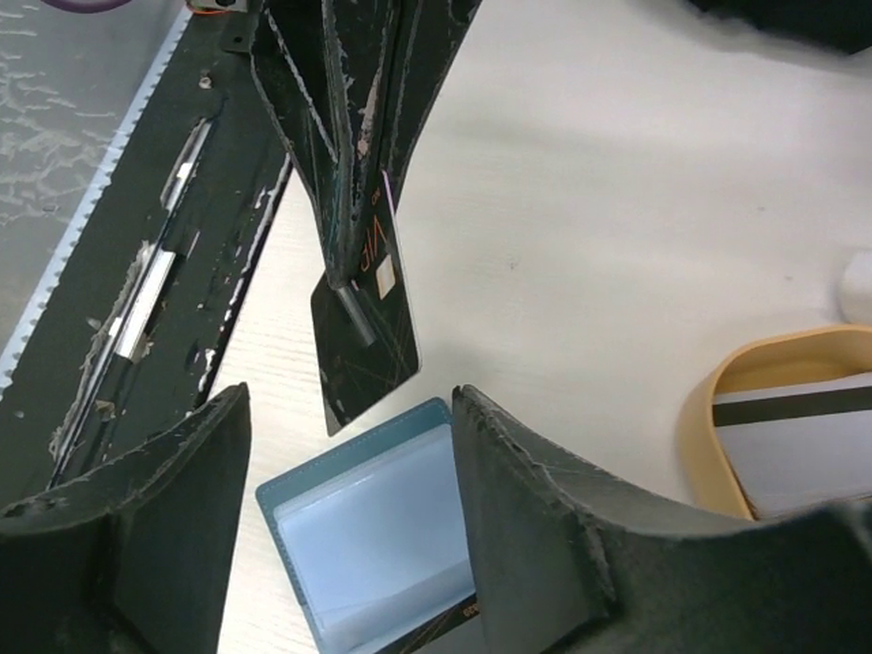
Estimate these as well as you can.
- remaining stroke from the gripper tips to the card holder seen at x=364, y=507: 2.8 centimetres
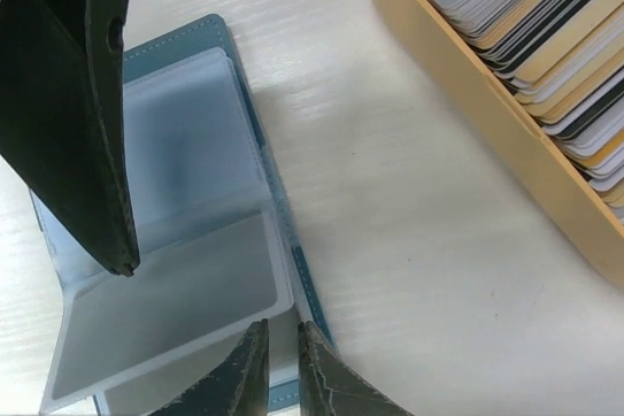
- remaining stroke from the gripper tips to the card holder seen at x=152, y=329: 1.1 centimetres
